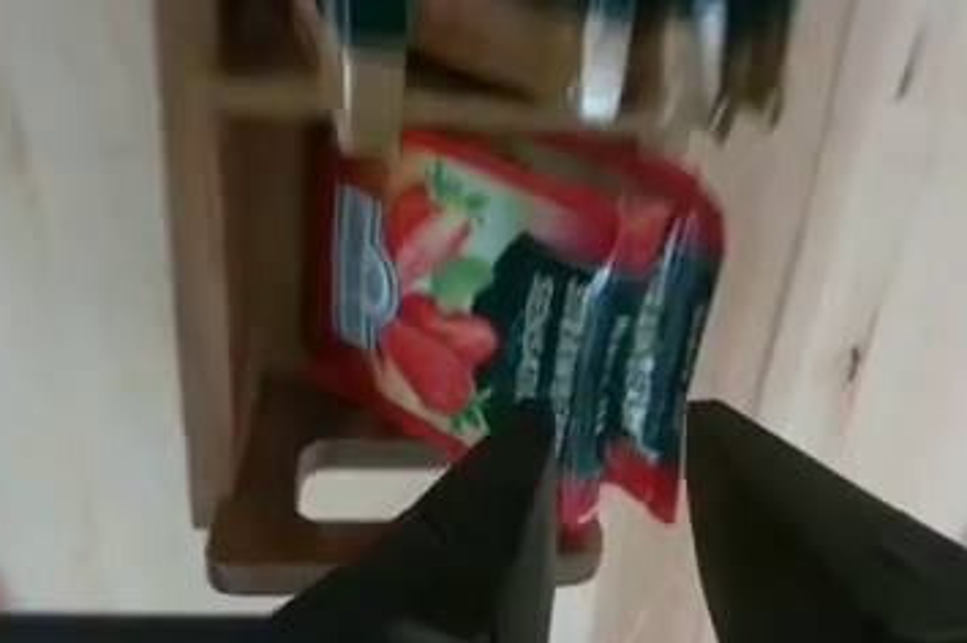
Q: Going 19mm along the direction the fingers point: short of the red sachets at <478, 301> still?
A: Yes
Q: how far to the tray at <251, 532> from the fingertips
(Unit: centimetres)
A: 7.8cm
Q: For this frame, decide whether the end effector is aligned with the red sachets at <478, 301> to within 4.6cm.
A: Yes
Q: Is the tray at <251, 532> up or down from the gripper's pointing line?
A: Down
